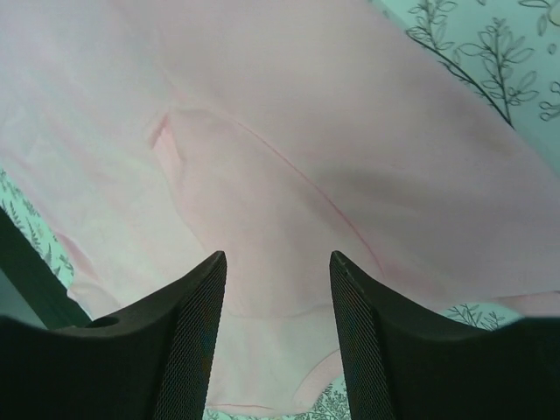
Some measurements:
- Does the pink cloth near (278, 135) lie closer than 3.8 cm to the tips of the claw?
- No.
